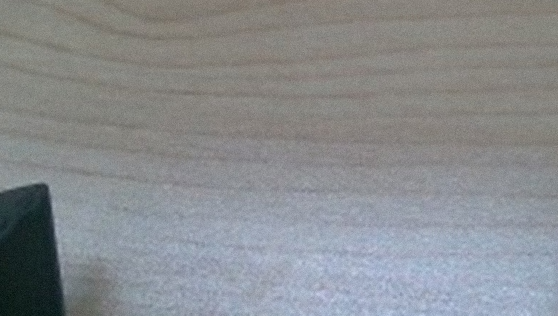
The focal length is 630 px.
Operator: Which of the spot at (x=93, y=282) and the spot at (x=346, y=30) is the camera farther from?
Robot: the spot at (x=346, y=30)
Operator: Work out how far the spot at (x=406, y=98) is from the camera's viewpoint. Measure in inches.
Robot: 4.7in
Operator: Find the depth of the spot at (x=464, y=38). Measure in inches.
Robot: 5.0in
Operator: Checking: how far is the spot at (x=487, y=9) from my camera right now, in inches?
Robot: 5.1in
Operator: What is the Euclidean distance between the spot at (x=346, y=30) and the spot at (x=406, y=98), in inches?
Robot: 0.8in
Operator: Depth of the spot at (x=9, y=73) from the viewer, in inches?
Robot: 4.9in
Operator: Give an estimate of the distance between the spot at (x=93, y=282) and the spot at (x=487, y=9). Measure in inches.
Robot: 3.7in
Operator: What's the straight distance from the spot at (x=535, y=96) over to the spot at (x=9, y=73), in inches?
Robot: 4.0in
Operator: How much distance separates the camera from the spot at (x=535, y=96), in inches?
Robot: 4.7in
